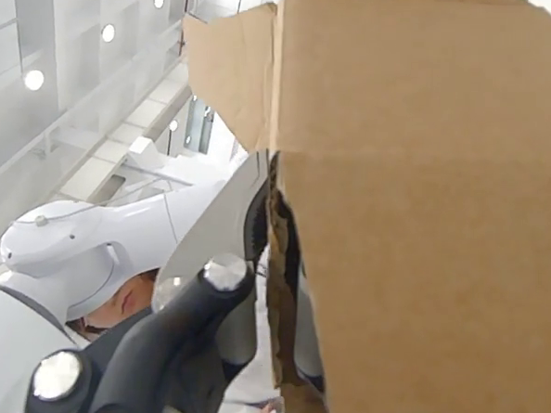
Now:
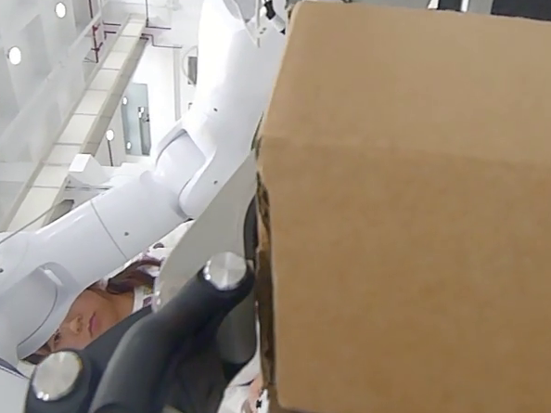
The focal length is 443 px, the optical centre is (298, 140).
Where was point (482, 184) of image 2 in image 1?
moved
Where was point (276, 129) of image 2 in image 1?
moved
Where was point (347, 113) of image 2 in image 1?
moved
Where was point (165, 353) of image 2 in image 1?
on the gripper
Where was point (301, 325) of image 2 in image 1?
moved
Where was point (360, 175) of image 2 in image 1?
moved
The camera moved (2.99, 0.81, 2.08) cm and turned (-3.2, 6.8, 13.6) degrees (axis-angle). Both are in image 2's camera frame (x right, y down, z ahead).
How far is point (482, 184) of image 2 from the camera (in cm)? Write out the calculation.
Same point in image 1: it moved, so can't triangulate
Depth ≈ 6.6 cm
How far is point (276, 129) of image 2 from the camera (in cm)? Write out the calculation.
Same point in image 1: it moved, so can't triangulate
Depth ≈ 7.3 cm
